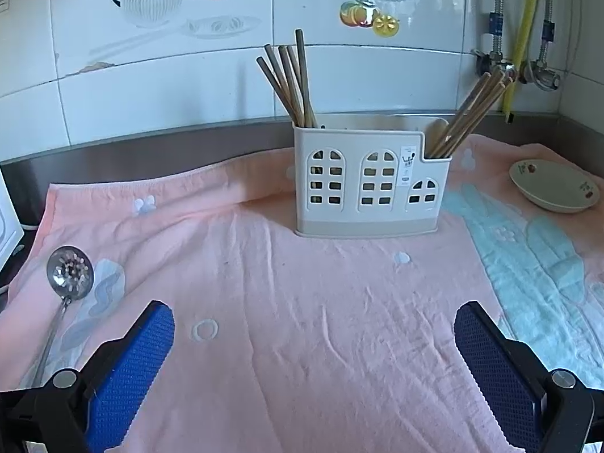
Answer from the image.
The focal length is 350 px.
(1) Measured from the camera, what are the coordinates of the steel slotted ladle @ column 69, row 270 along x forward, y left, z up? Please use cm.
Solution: 32.4, 28.0, -7.4
